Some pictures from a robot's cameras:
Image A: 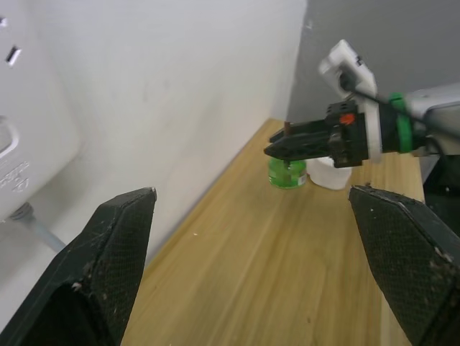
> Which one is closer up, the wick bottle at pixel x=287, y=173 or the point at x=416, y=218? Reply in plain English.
The point at x=416, y=218, by the look of it.
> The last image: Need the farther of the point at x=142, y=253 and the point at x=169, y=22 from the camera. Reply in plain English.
That would be the point at x=169, y=22.
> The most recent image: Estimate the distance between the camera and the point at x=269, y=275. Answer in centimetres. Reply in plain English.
Estimated at 30.9 centimeters.
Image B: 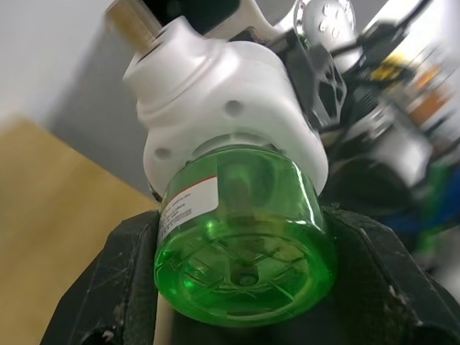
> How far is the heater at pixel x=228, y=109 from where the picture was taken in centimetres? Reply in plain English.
Close to 9.4 centimeters.
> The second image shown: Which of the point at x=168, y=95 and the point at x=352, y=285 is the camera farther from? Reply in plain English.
It's the point at x=168, y=95.
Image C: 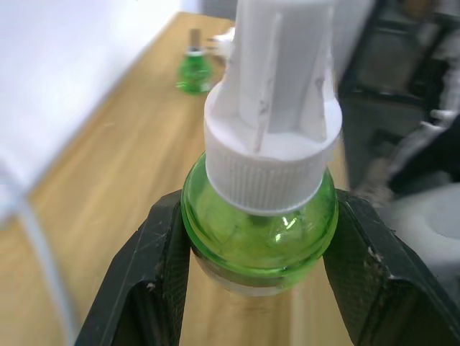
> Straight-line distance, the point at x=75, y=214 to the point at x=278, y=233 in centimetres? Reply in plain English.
Estimated: 22.7 centimeters.
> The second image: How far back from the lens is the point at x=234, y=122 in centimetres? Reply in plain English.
Looks like 10.4 centimeters.
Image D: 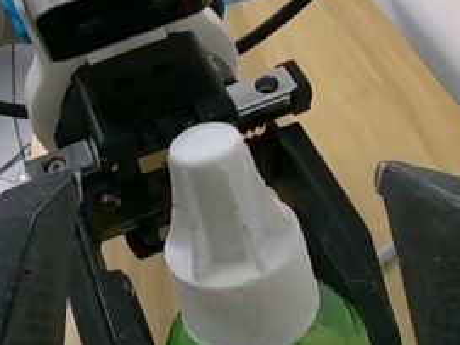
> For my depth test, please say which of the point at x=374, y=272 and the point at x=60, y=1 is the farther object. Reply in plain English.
Farther: the point at x=374, y=272
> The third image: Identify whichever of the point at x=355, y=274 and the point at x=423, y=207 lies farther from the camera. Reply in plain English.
The point at x=423, y=207, I'd say.
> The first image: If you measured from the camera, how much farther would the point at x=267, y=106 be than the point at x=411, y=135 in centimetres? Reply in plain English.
About 33.5 centimeters.
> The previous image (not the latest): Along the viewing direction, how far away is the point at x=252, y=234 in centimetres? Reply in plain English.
Its depth is about 6.6 centimeters.
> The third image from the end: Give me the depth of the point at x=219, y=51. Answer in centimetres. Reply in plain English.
10.8 centimeters, roughly.
